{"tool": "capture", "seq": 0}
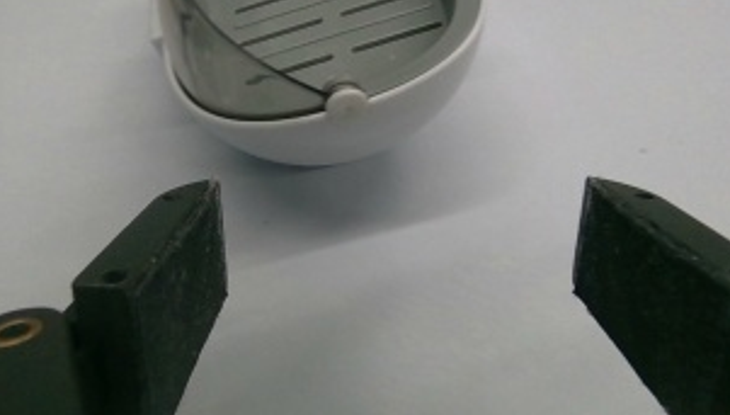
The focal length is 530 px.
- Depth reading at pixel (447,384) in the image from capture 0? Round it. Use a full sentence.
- Measured from the camera, pixel (447,384) in the image from capture 0 is 13cm away.
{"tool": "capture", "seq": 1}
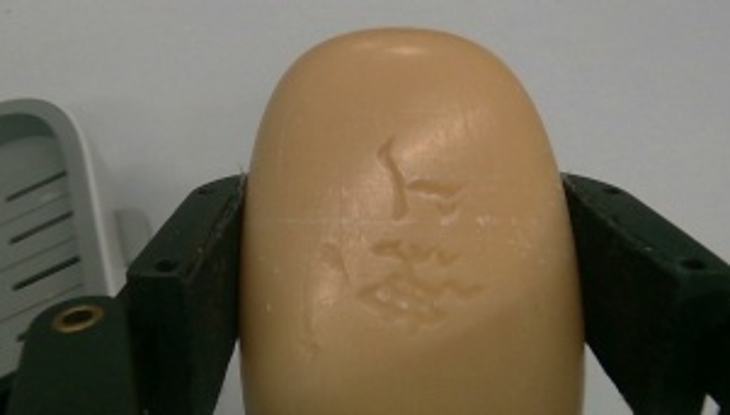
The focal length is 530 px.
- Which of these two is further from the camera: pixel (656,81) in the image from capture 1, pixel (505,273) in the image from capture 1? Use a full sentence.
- Depth comparison of pixel (656,81) in the image from capture 1 and pixel (505,273) in the image from capture 1: the farther is pixel (656,81) in the image from capture 1.
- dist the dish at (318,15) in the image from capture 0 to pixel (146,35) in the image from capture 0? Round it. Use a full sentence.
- The segment joining the dish at (318,15) in the image from capture 0 and pixel (146,35) in the image from capture 0 has a length of 8cm.
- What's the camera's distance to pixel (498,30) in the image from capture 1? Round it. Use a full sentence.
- Seen from the camera, pixel (498,30) in the image from capture 1 lies at a depth of 28cm.
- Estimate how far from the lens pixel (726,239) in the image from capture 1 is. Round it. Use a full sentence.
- The range from the camera to pixel (726,239) in the image from capture 1 is 23cm.
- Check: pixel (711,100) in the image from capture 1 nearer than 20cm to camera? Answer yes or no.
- no
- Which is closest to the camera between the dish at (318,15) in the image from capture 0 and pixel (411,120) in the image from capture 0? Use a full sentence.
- Of the dish at (318,15) in the image from capture 0 and pixel (411,120) in the image from capture 0, the lower depth value goes to pixel (411,120) in the image from capture 0.
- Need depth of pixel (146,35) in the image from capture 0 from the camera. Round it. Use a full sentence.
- The picture puts pixel (146,35) in the image from capture 0 at a depth of 19cm.
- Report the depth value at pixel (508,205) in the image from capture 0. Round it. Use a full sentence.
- Pixel (508,205) in the image from capture 0 sits 17cm from the camera.
